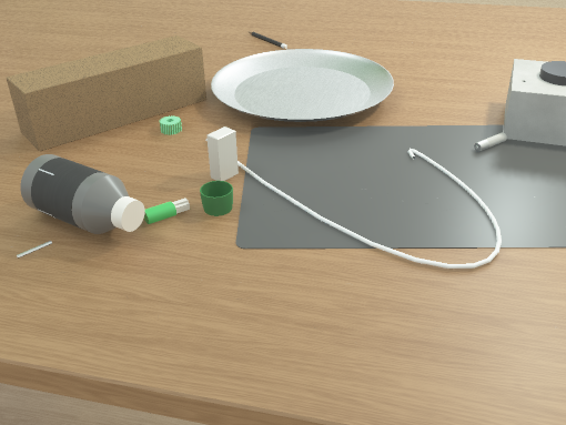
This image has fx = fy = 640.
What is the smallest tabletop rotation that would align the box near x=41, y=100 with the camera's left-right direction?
around 38 deg
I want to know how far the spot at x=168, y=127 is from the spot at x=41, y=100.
around 146 mm
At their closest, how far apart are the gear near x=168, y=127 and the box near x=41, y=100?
around 37 mm
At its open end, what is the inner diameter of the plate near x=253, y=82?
around 241 mm
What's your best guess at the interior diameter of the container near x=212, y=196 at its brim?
around 30 mm
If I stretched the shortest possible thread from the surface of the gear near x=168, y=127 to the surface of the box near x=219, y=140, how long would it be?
around 113 mm
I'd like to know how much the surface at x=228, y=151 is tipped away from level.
around 90 deg
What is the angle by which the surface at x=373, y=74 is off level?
around 27 deg
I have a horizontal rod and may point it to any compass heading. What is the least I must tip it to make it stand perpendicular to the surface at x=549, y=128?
around 0 deg
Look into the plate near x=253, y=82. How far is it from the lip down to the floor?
around 16 mm
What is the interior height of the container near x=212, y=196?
around 20 mm
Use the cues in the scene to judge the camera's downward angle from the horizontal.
around 34 deg
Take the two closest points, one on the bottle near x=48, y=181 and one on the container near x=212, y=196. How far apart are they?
around 59 mm
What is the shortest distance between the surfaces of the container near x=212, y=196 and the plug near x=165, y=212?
around 12 mm
